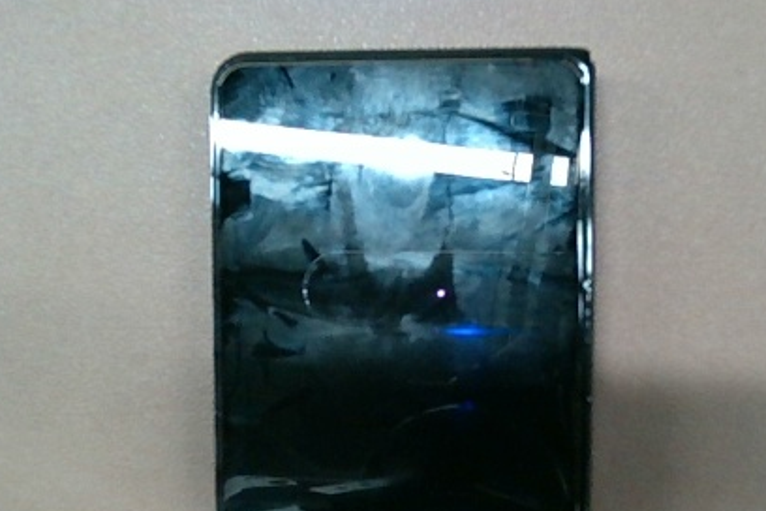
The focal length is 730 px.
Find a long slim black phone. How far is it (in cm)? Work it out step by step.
Position in the image: (402, 196)
Edge pixels: (216, 406), (588, 406)
Span in the image = 588 − 216 = 372 px
Physical span ≈ 7.0 cm
Distance from the camera = focal length × physical span ÷ span in the image = 730 × 7.0 ÷ 372 = 13.7 cm
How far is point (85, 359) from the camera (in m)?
0.150
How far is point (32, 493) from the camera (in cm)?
15.2
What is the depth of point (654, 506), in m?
0.148
